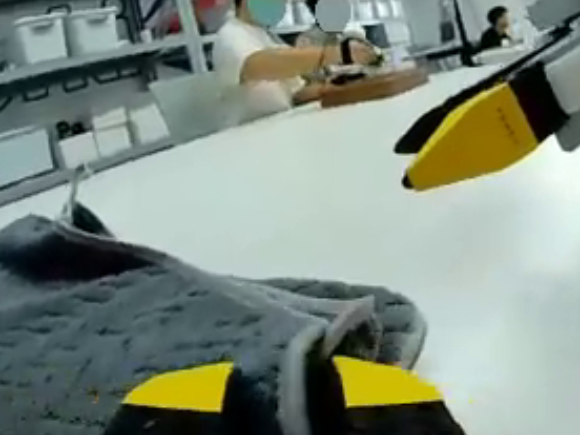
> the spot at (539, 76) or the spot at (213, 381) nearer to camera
the spot at (213, 381)
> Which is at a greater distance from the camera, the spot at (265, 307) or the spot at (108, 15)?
the spot at (108, 15)
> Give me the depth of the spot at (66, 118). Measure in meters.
2.570 m
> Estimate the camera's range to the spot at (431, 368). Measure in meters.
0.151 m
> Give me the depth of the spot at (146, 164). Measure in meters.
1.035 m
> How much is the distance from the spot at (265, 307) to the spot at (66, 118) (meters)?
2.869 m
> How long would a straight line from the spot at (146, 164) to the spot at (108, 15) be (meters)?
1.583 m
